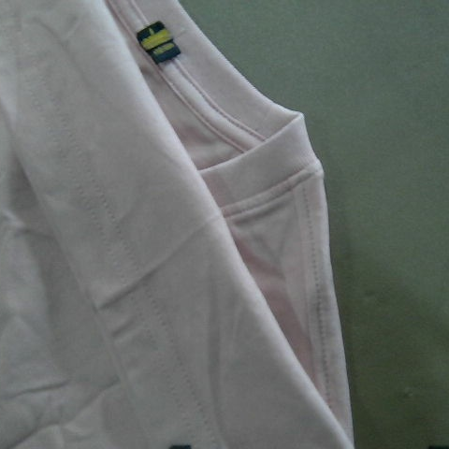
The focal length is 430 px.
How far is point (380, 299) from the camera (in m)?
0.160
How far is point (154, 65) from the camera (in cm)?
17.3
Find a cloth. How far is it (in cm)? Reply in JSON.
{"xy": [154, 311], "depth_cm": 15.7}
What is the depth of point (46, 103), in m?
0.165
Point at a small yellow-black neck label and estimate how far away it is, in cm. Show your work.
Position in the image: (154, 37)
Edge pixels: (146, 50), (171, 35)
Size in the image = √((171 - 146)² + (50 - 35)²) = 29 px
Actual size ≈ 1.2 cm
Depth = focal length · actual size / size in the image = 430 · 1.2 / 29 = 17.8 cm
